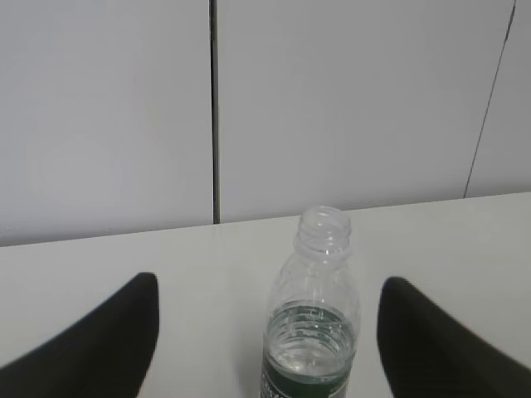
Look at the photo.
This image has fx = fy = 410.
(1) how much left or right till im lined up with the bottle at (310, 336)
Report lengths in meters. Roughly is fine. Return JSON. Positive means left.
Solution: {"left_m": -0.02}
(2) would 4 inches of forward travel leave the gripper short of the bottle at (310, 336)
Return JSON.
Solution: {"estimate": false}
